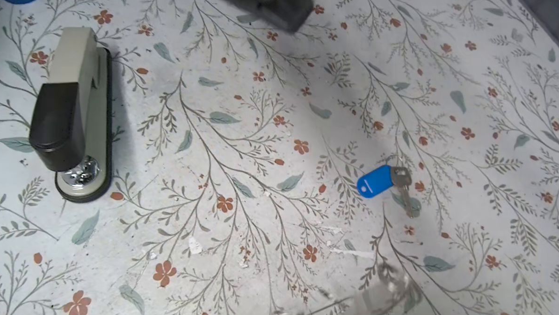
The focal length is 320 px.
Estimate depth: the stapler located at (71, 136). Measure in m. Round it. 0.23 m
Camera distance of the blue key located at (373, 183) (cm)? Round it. 32 cm
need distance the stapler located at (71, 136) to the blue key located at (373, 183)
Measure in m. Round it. 0.26 m
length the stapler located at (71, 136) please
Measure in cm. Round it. 15 cm
